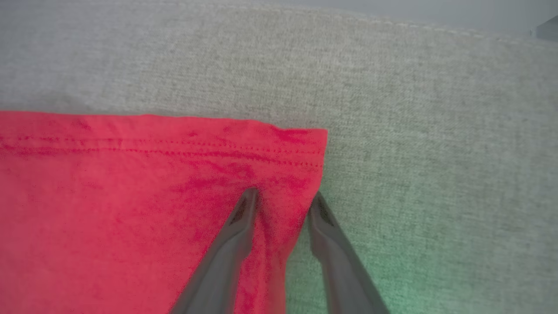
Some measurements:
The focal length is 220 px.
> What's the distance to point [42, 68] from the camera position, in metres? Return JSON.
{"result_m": 0.129}
